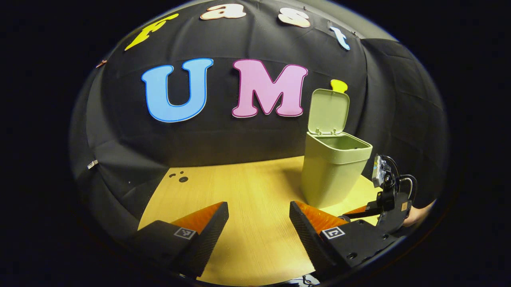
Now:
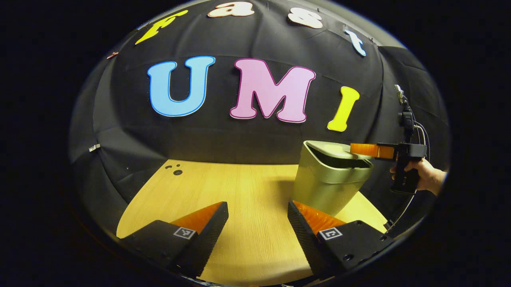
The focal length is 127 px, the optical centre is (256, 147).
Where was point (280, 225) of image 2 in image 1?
hidden
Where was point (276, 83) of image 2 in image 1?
[273, 81]
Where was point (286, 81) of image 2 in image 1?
[282, 79]
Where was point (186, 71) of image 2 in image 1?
[184, 75]
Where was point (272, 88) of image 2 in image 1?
[270, 86]
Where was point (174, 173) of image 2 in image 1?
[179, 180]
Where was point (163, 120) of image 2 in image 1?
[163, 127]
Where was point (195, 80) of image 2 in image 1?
[194, 83]
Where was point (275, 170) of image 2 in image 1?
[279, 165]
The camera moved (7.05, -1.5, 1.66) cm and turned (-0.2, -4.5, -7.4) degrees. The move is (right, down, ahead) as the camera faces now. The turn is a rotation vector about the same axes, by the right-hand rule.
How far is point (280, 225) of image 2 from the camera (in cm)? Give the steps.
Same point in image 1: hidden, so can't triangulate
Depth ≈ 35.5 cm
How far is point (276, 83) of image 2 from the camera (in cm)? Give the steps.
Same point in image 1: (273, 81)
Lens distortion: too large to triangulate
Depth ≈ 45.8 cm
